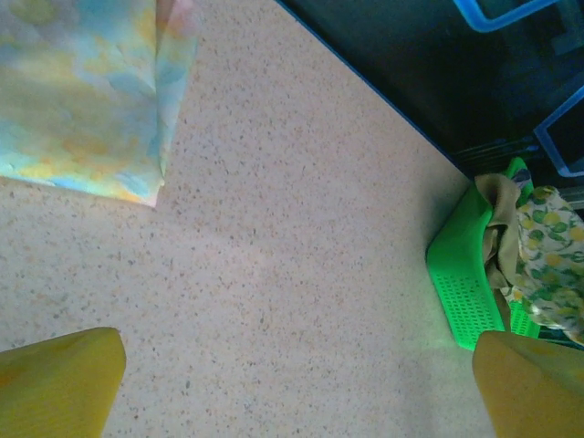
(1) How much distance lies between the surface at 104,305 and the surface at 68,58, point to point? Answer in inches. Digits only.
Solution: 6
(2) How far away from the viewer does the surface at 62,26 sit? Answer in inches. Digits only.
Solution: 9
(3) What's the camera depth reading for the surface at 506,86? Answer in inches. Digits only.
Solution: 20
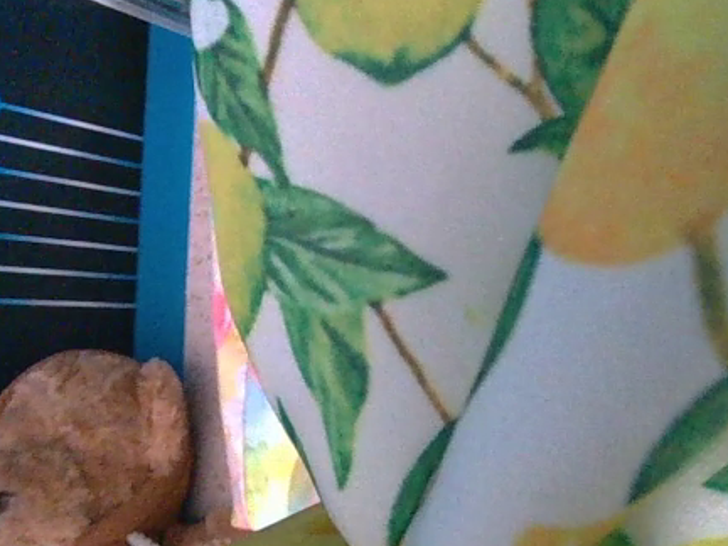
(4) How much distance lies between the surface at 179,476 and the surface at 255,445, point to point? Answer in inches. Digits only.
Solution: 3
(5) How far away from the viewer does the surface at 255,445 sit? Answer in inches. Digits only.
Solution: 11
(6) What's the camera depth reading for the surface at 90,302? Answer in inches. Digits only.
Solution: 16
